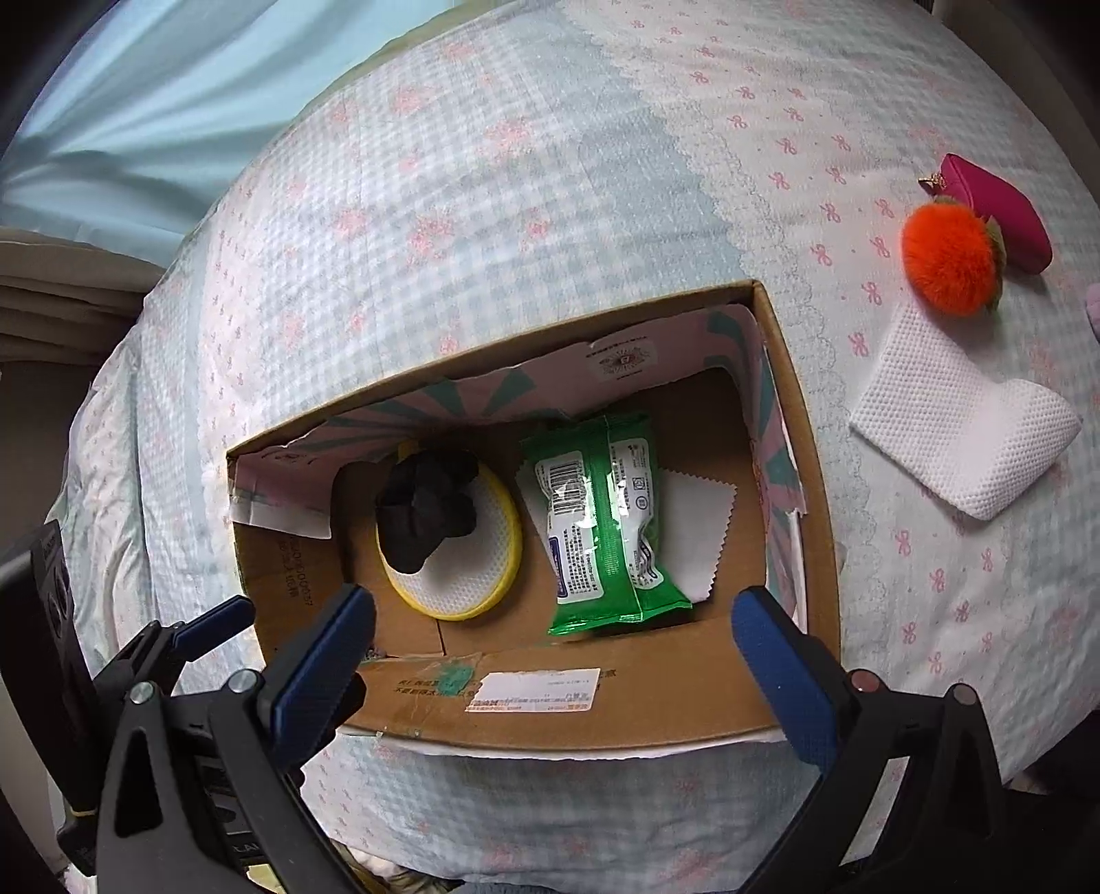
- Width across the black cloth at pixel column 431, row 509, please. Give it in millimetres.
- About 60 mm.
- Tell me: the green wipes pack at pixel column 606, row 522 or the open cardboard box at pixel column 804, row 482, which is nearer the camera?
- The open cardboard box is closest.
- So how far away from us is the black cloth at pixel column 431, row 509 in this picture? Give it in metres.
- I'd estimate 0.222 m.
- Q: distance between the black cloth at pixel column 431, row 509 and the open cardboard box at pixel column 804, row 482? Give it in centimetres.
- roughly 18.0 cm
